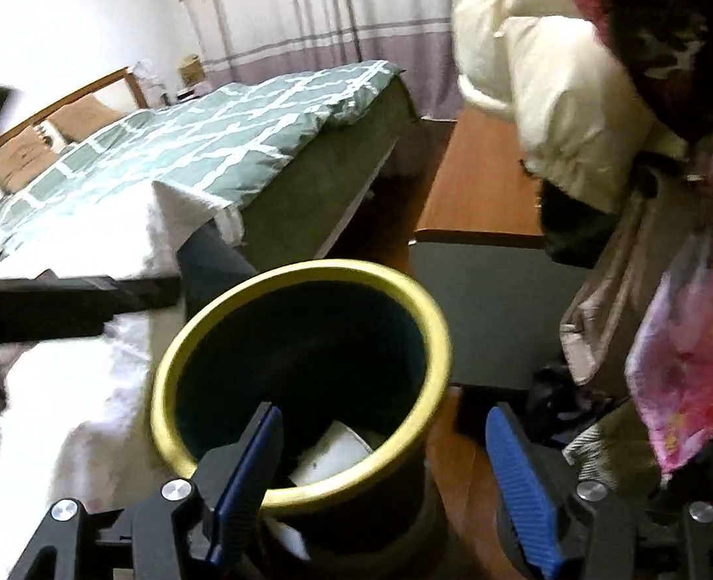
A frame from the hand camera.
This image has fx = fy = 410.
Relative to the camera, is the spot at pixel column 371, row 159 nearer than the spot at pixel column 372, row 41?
Yes.
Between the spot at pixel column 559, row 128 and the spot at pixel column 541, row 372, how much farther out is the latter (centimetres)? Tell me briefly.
It's 47.1 cm deeper.
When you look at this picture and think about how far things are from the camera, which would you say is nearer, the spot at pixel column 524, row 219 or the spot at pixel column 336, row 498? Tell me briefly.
The spot at pixel column 336, row 498 is the nearer one.
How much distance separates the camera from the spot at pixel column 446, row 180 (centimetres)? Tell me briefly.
Maybe 74.9 cm.
